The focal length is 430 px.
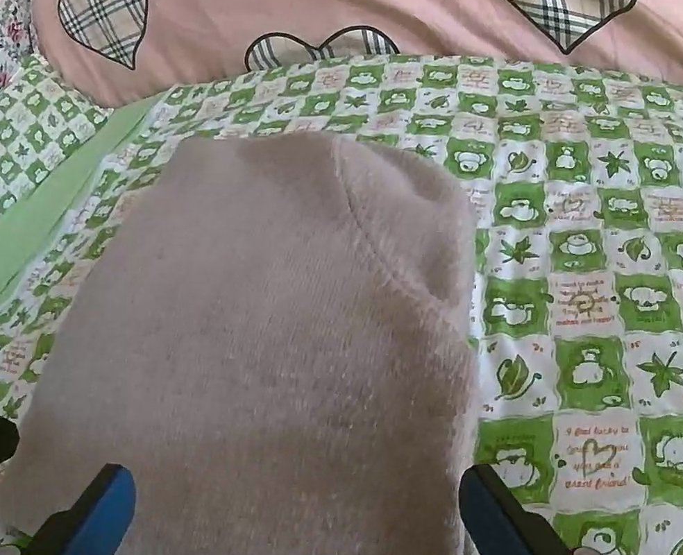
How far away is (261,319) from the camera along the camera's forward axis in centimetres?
18.3

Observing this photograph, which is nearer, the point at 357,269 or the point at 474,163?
the point at 357,269

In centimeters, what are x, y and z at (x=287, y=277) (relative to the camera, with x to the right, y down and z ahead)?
(-2.5, 0.0, 19.6)

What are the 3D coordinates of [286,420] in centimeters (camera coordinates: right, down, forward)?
(-2.0, 5.2, 15.0)

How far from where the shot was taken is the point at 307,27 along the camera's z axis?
0.456 meters

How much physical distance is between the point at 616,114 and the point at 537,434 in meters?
0.325

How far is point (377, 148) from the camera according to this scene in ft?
0.864

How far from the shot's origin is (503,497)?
8.4cm

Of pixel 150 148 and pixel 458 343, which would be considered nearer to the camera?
pixel 458 343

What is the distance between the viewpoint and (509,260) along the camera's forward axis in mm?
253

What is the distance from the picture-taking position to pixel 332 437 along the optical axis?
14.2 cm

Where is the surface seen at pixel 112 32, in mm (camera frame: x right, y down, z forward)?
(-328, -394, 509)

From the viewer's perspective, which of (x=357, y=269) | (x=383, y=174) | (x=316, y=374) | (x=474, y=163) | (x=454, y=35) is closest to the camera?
(x=316, y=374)

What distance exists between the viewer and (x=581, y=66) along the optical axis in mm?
390

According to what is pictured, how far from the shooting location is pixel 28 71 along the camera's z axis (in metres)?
0.535

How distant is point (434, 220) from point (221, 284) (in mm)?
111

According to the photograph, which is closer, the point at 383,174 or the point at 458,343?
the point at 458,343

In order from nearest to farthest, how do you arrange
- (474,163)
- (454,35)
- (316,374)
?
(316,374), (474,163), (454,35)

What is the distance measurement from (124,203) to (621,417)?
1.451 ft

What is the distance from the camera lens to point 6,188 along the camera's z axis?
0.494 metres

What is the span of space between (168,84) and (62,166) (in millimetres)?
201

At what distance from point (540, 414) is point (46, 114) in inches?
29.27

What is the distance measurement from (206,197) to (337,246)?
3.66 inches
